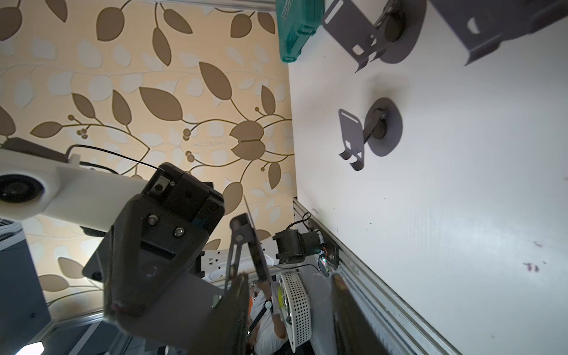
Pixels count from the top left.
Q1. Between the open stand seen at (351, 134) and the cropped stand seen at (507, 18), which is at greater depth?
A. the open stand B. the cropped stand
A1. A.

